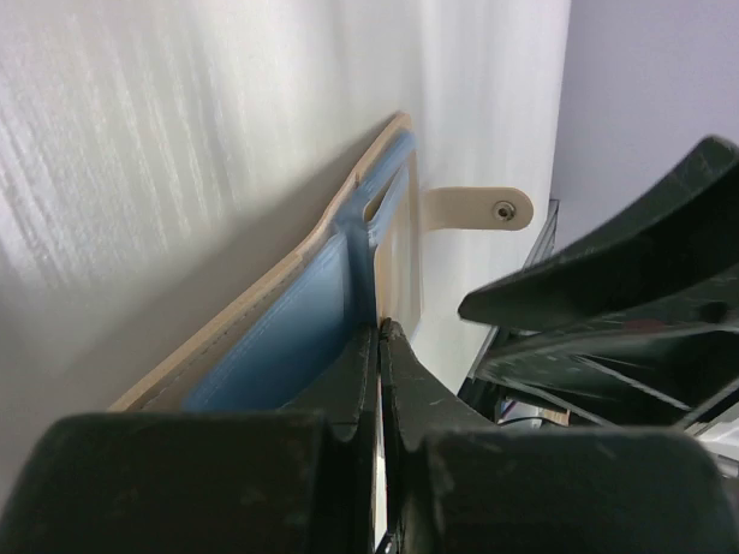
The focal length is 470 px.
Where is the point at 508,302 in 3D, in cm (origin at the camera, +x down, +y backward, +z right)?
(1.1, -19.8, 5.9)

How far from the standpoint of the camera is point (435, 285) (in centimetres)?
26.4

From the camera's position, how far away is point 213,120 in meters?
0.11

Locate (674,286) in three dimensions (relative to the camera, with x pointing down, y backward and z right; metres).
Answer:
(0.004, -0.187, 0.124)

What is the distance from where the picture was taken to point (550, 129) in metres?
0.51

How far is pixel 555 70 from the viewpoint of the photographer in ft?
1.56

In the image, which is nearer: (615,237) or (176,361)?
(176,361)

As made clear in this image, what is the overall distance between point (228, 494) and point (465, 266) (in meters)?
0.29

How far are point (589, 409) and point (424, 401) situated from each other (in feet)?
0.44

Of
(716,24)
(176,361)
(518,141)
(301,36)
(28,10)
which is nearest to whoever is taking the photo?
(28,10)

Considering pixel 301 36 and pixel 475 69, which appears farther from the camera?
pixel 475 69

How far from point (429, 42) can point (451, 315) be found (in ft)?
0.54

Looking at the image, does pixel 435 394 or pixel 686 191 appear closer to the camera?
pixel 435 394

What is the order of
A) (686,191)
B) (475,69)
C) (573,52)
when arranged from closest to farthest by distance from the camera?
1. (686,191)
2. (475,69)
3. (573,52)

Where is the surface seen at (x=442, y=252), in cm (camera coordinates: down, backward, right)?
(-1.4, -26.5, 4.1)

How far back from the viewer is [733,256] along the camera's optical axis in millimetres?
167

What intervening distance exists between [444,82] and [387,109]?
0.06 m

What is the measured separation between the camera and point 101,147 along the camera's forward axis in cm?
8.6

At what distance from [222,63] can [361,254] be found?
61 millimetres

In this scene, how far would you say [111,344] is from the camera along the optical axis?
9.5 cm

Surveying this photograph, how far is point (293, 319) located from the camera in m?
0.12

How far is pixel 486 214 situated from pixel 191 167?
14.6 cm

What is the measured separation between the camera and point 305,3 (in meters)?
0.13
